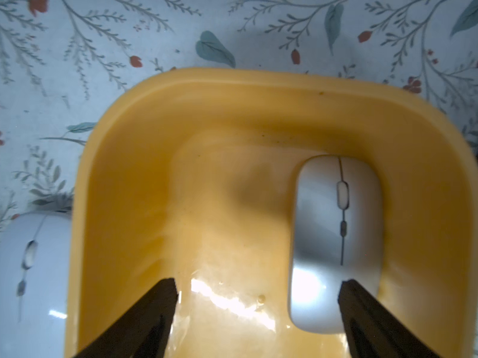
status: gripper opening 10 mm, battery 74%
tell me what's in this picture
a gripper's dark fingers are over a yellow-orange tub with a pale computer mouse inside, on a floral cloth, with another similar mouse partly visible outside the tub on the left.
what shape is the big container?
it's roughly rectangular with rounded corners.
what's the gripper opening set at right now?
10 mm
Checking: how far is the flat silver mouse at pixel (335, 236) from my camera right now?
117 mm
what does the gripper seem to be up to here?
it looks like it's either picking up a computer mouse from a yellow-orange tub or putting one in.
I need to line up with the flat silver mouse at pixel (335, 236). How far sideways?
43 mm right
